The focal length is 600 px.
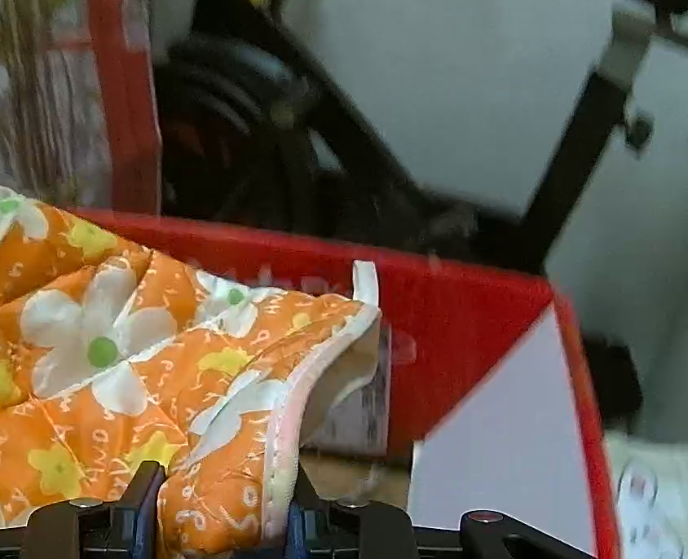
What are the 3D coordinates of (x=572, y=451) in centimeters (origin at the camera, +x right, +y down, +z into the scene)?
(8.0, 5.6, 19.3)

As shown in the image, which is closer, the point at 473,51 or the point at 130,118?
the point at 130,118

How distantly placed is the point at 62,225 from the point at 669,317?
1.15 meters

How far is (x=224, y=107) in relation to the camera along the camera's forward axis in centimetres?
93.5

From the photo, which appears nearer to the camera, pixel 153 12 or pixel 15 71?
pixel 15 71

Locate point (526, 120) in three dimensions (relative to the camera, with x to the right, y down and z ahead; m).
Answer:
(0.333, -0.283, 1.032)

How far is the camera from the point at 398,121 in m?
1.13

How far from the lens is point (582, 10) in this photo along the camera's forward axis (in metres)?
0.91

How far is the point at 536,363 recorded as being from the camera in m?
0.25

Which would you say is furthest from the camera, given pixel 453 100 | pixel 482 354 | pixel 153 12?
pixel 453 100

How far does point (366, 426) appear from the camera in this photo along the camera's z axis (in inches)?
11.90

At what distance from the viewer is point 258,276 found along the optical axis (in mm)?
271

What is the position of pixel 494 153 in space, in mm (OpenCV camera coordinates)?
(282, -231, 1084)

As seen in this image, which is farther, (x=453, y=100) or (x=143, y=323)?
(x=453, y=100)

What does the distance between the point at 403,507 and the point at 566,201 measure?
0.61 meters

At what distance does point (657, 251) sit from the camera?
102.5 centimetres

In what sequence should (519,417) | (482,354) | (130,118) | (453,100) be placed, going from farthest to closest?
(453,100)
(130,118)
(482,354)
(519,417)

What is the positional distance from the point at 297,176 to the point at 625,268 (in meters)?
0.63

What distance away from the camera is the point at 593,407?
19.9cm

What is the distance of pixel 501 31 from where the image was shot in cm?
98.1

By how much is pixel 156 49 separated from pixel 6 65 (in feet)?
1.17

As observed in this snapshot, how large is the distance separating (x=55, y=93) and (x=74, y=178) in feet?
0.43

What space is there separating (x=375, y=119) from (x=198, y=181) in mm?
365
